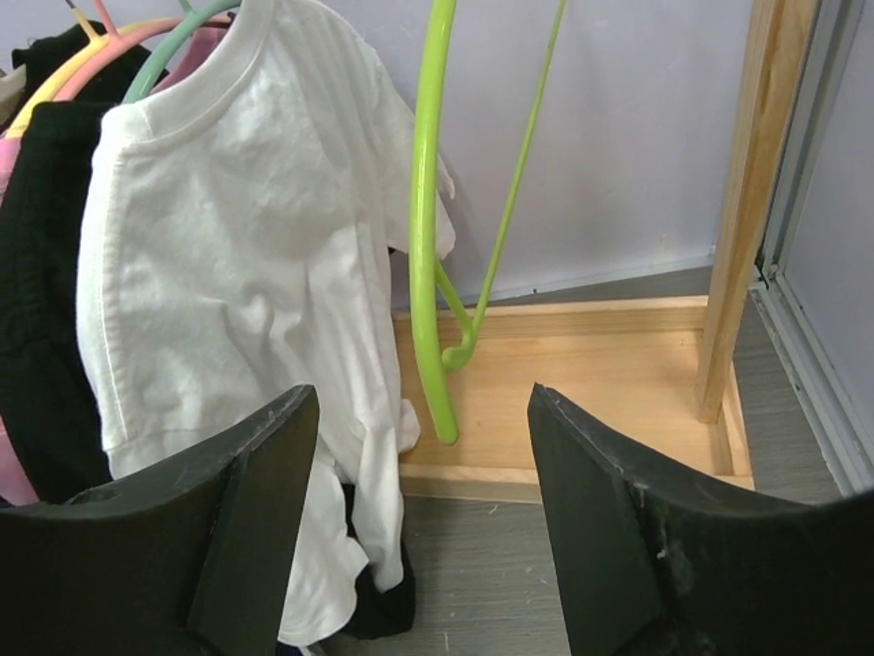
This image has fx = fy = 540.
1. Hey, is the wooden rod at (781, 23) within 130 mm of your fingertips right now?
nope
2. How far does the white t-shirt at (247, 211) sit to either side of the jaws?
107 mm to the left
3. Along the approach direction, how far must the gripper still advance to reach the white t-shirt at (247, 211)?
about 178 mm
